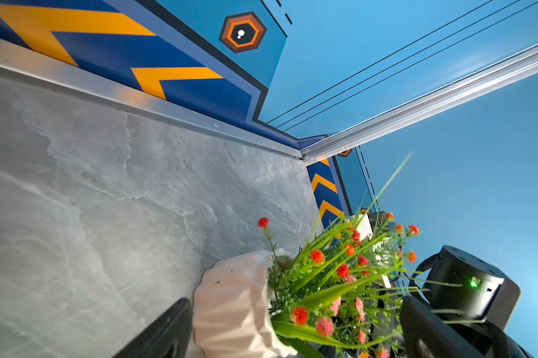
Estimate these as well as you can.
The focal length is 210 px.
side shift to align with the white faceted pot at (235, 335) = 5.2 centimetres left
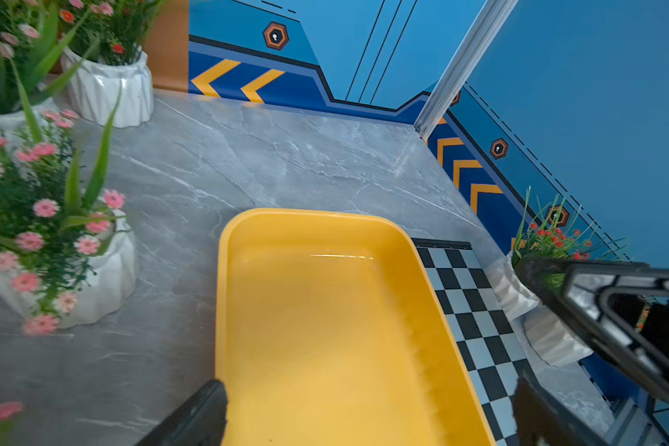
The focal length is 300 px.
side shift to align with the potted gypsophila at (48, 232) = 19.3 centimetres left
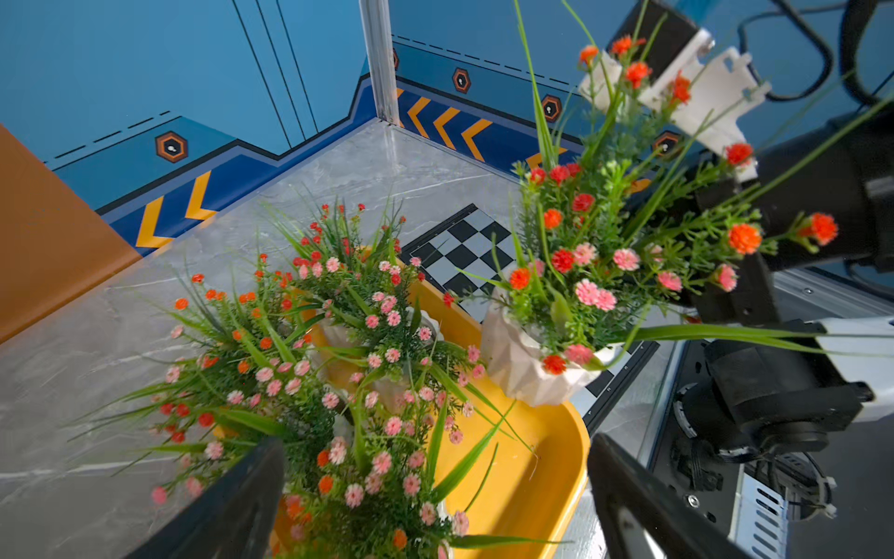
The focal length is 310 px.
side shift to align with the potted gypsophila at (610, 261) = 8.1 centimetres right
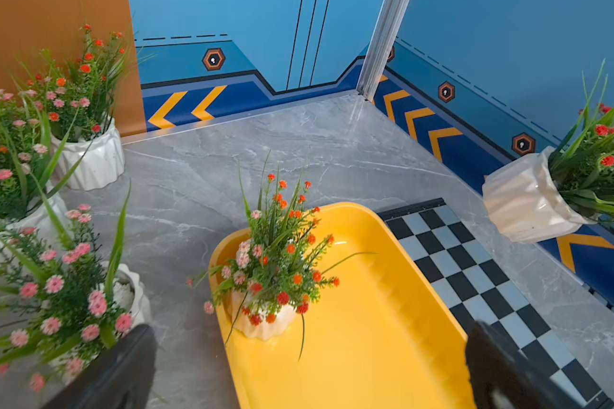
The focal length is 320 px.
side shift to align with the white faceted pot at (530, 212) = 24.8 centimetres right
